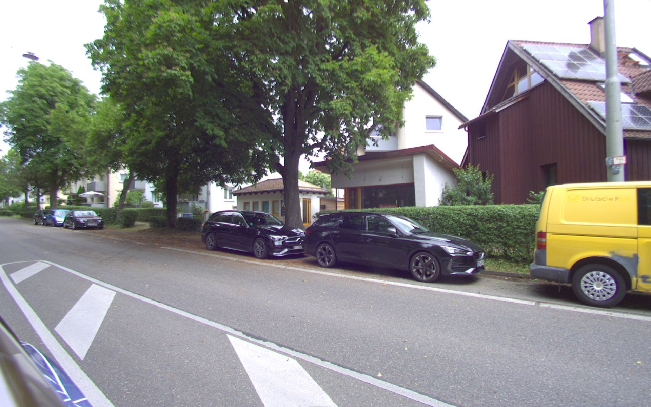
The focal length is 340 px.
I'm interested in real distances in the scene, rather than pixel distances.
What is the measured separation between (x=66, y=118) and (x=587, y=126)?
24070 mm

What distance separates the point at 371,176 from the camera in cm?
1735

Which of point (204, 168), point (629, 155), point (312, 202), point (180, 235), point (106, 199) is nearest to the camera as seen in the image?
point (629, 155)

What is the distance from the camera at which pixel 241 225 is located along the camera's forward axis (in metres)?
10.7

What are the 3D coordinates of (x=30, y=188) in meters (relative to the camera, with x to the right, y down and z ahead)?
(-41.32, -1.99, 48.25)

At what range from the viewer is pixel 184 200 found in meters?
33.9

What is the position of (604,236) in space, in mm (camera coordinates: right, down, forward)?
(4385, 512, 5223)

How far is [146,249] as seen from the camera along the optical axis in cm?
1252

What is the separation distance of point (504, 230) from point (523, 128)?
8.62 meters

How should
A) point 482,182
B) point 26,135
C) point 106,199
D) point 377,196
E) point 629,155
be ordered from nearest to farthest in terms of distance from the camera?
1. point 629,155
2. point 482,182
3. point 377,196
4. point 26,135
5. point 106,199

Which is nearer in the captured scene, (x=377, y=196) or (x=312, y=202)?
(x=377, y=196)

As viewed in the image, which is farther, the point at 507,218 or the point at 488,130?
the point at 488,130

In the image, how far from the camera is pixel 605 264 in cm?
521

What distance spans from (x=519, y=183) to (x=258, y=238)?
11.7 metres

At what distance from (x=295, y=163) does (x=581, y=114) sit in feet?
35.6

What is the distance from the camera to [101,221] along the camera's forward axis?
2464 centimetres

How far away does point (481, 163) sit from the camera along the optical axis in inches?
646

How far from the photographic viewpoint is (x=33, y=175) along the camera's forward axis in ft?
141

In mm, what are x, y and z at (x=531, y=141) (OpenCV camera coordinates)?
(9340, -2593, 14962)

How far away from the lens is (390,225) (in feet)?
30.3

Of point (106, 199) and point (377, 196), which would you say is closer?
point (377, 196)

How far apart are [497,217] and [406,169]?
25.3 feet

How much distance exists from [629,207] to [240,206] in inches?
1014
